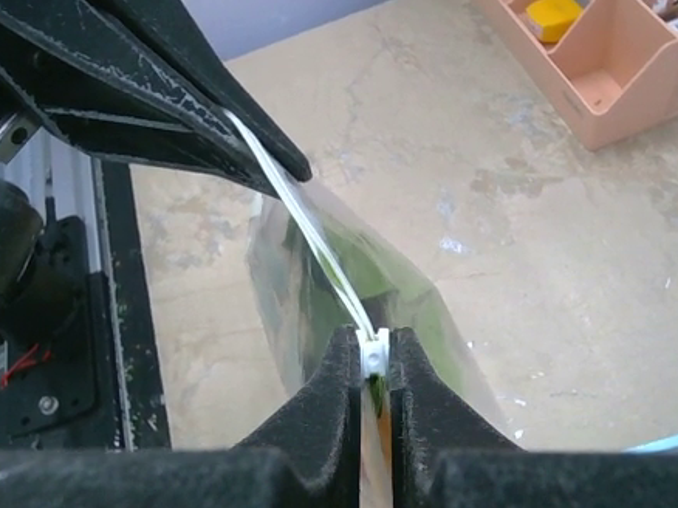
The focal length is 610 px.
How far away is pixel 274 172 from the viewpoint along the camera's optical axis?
17.4 centimetres

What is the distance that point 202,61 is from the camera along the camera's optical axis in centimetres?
16.8

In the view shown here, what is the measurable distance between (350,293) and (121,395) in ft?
1.222

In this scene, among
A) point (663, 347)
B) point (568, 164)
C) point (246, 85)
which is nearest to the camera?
point (663, 347)

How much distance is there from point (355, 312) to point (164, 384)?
0.358m

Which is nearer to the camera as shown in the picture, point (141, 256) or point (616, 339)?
point (616, 339)

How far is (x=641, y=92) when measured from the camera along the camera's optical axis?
0.449 m

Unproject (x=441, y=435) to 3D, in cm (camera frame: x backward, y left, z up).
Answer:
(-8.0, -1.4, -2.4)

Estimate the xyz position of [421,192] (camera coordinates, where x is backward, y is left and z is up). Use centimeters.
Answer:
(-50.7, -7.0, 5.1)

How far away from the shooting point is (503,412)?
0.396 meters

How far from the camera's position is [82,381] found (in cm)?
46.9

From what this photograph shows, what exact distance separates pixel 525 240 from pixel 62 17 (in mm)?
378

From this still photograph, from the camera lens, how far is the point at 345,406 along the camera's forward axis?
0.093 meters

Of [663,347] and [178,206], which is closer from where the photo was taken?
[663,347]

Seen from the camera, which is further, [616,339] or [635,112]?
[635,112]

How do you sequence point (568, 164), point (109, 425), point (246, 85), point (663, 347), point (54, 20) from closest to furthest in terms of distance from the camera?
point (54, 20) < point (663, 347) < point (109, 425) < point (568, 164) < point (246, 85)

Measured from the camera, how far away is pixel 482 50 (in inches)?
22.88

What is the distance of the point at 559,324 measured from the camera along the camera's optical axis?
0.418 meters

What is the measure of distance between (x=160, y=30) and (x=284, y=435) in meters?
0.120

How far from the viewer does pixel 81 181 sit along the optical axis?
23.50 inches

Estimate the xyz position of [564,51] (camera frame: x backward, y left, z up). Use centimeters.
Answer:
(-50.4, -19.0, 17.1)

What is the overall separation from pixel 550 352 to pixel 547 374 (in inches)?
0.64

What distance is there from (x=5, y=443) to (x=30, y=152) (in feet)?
1.013
